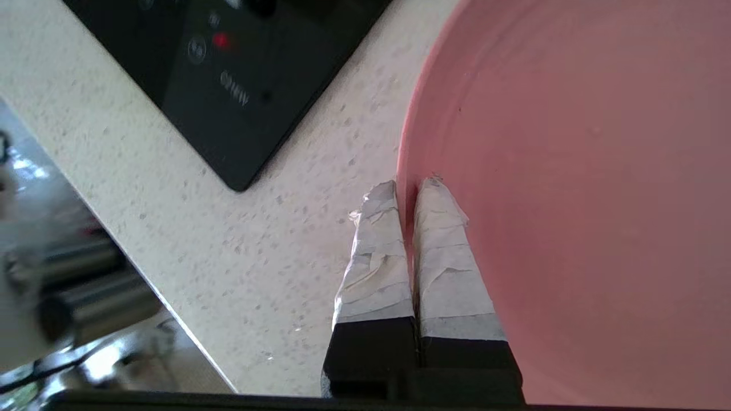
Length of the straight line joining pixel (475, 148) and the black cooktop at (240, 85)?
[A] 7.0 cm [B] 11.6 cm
[B]
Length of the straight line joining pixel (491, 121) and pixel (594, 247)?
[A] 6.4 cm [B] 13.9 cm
[A]
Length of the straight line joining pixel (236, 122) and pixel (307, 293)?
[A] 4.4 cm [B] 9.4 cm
[B]
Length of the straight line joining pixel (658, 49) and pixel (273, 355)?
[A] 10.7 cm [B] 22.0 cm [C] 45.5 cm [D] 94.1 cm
[B]
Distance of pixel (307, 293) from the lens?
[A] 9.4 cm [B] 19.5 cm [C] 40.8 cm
[B]
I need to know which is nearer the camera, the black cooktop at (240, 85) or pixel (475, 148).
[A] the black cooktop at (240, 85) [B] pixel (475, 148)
[B]
